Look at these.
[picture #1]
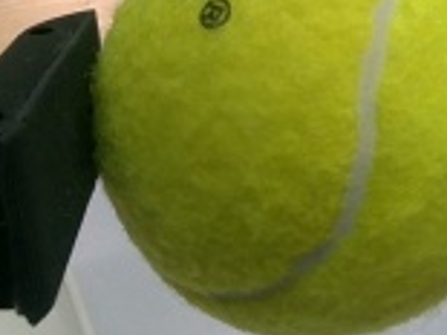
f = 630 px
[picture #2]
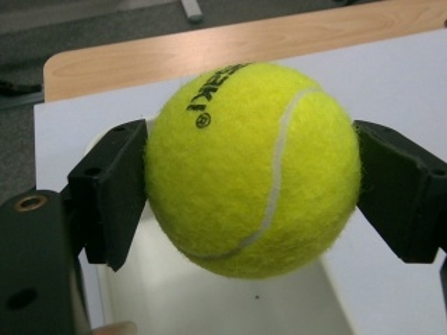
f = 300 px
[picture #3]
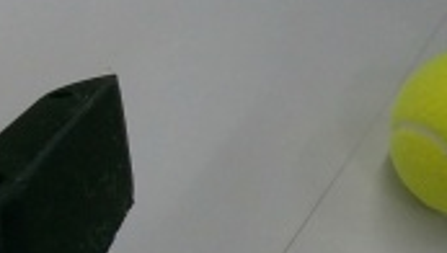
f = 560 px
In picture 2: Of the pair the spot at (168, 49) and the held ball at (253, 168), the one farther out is the spot at (168, 49).
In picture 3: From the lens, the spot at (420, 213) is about 22.1 centimetres away.
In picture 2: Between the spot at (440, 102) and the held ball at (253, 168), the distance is 33.1 centimetres.
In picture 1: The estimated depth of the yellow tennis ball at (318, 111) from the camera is 7.7 centimetres.
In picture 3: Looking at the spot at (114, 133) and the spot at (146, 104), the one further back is the spot at (146, 104).
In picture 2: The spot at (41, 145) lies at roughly 27.0 centimetres from the camera.
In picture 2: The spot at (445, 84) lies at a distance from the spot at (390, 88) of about 6.7 centimetres.
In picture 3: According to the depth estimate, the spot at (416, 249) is 21.0 centimetres from the camera.
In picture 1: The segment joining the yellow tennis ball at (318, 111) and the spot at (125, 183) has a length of 3.4 centimetres.
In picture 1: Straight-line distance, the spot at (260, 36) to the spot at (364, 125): 1.7 centimetres.
